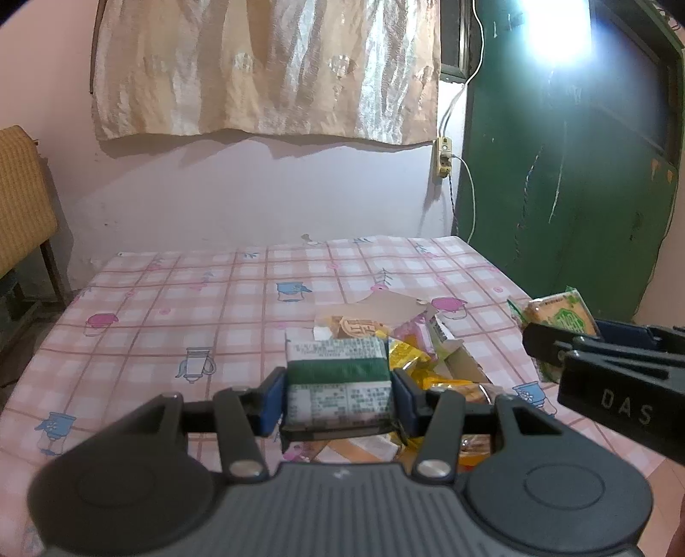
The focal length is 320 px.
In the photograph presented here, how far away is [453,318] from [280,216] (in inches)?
32.18

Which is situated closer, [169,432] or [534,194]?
[169,432]

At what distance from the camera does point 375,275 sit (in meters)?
0.579

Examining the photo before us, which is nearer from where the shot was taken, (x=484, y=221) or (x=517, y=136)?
(x=517, y=136)

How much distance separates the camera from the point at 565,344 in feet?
0.343

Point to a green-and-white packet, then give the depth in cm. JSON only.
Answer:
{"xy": [338, 385], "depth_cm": 13.0}

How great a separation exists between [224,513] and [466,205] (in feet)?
4.183

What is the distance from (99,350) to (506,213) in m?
1.095

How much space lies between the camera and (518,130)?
2.534 feet

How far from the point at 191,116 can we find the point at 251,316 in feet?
2.624

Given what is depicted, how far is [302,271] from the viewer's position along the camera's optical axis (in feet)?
1.895

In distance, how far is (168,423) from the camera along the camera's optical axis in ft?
0.238

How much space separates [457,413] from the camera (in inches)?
3.27

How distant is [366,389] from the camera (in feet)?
0.423

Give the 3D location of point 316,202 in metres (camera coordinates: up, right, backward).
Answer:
(0.347, -0.094, -1.114)

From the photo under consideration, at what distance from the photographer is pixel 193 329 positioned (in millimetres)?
416

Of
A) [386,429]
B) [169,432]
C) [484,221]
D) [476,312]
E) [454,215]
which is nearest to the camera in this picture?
[169,432]

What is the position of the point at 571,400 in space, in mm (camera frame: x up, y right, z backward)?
(-35, 79, -84)
